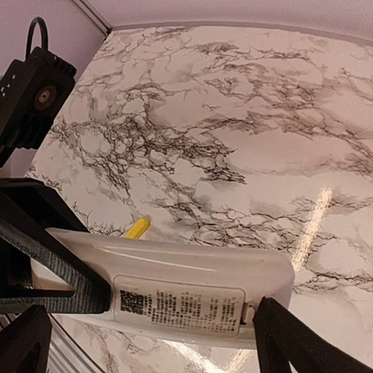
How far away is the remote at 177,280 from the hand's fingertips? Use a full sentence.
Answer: Right now, the remote at 177,280 is 1.9cm from the gripper tips.
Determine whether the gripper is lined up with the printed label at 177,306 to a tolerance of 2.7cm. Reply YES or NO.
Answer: YES
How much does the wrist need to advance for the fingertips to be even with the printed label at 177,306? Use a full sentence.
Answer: The printed label at 177,306 lies ahead of the gripper tips, along the gripper axis, by 0.9cm.
